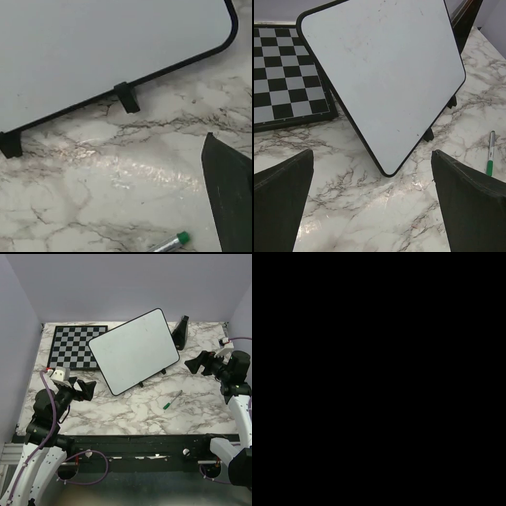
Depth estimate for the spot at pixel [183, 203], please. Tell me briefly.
Depth: 13.7 in.
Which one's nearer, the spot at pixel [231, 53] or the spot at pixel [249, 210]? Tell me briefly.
The spot at pixel [249, 210].
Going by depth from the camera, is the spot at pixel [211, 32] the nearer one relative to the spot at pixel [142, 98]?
Yes
